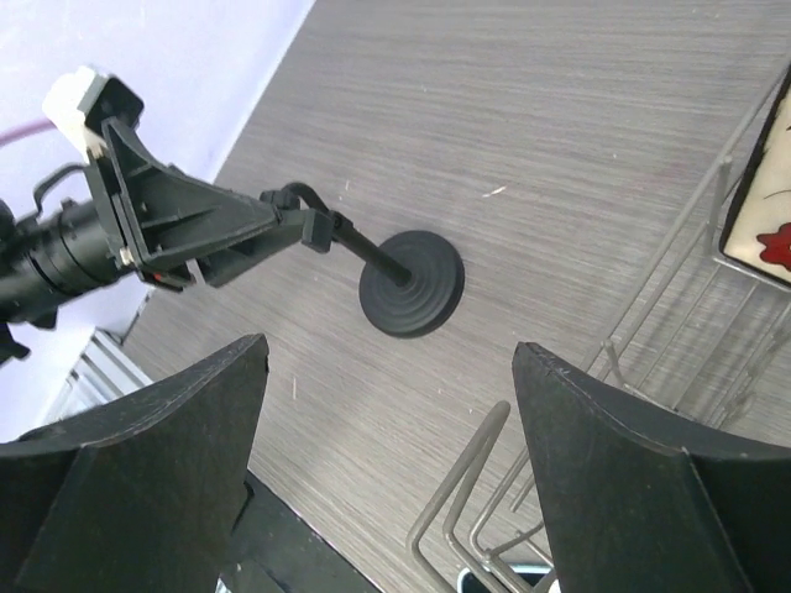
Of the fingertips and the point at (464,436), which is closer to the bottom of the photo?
the point at (464,436)
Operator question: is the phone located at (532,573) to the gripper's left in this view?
no
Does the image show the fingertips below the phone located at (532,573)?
no
